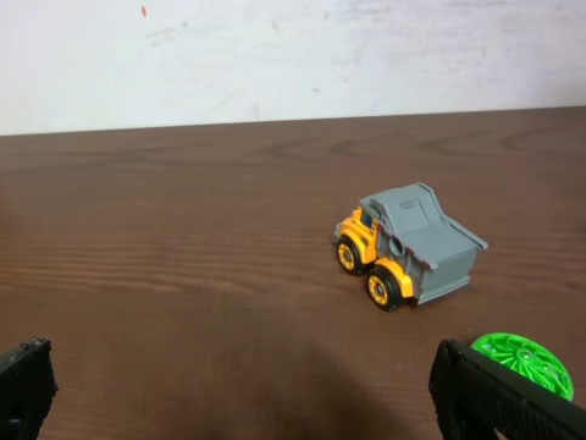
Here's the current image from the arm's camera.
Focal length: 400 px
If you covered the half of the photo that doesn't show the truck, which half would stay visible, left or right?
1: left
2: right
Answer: 2
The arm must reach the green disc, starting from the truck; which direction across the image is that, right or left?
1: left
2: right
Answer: 2
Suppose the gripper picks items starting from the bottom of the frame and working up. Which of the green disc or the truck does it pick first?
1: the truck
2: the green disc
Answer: 2
